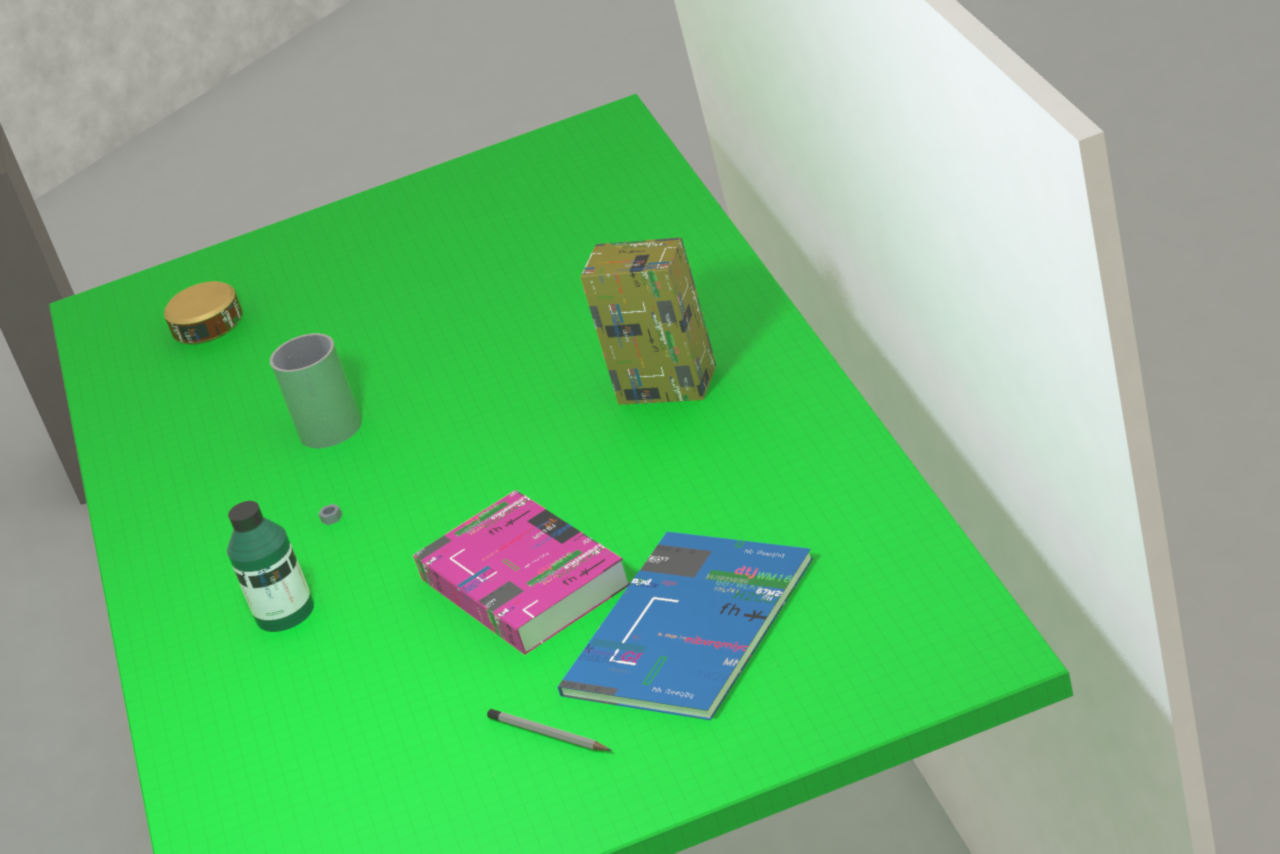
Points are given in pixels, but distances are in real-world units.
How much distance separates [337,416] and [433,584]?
0.312 meters

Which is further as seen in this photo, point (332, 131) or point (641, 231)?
point (332, 131)

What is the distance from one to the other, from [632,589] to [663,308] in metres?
0.326

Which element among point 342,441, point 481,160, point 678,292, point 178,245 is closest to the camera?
point 678,292

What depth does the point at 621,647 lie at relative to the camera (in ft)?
7.212

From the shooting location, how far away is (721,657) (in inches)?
84.80

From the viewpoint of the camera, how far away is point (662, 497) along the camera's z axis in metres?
2.389

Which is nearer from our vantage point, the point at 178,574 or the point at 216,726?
the point at 216,726

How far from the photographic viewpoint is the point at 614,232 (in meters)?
2.833

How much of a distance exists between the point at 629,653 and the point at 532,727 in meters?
0.111

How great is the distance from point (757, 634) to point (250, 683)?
1.582 ft

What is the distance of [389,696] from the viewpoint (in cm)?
224.0

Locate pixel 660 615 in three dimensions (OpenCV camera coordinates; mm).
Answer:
(18, 167, 2222)

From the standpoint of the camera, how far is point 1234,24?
485.9cm

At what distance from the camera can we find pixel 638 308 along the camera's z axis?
96.84 inches

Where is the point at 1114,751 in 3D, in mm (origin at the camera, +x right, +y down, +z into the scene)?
(440, 301, 2323)

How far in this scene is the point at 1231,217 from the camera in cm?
430.0

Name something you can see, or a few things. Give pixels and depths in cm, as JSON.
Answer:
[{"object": "bottle", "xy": [267, 569], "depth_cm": 232.1}, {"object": "box", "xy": [649, 321], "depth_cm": 246.6}]
